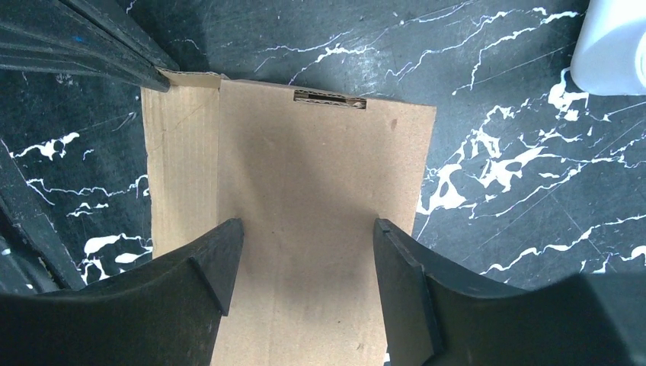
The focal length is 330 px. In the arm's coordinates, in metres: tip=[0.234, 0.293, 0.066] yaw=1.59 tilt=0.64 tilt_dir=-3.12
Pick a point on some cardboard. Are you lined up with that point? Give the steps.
Cardboard: pixel (297, 159)
Where the gripper would land, going straight down: (306, 224)
Offset right in the picture ≈ -0.003 m
Offset up in the picture ≈ 0.029 m
Picture right, in the arm's axes = (cos(yaw), sin(yaw)) = (cos(1.59), sin(1.59)) = (-0.019, 1.000)
Picture up, in the arm's axes = (-sin(yaw), cos(yaw)) = (-1.000, -0.019)
Move = offset right · picture right + offset up · picture up = -0.003 · (-0.019, 1.000) + 0.029 · (-1.000, -0.019) = (-0.029, -0.004) m
Target = tip + move = (0.234, 0.293) + (-0.029, -0.004) = (0.205, 0.289) m
Length of the move = √((-0.029)² + (-0.004)²) = 0.029 m
Lined up (within 0.02 m)? 0.029 ≥ 0.02, so no
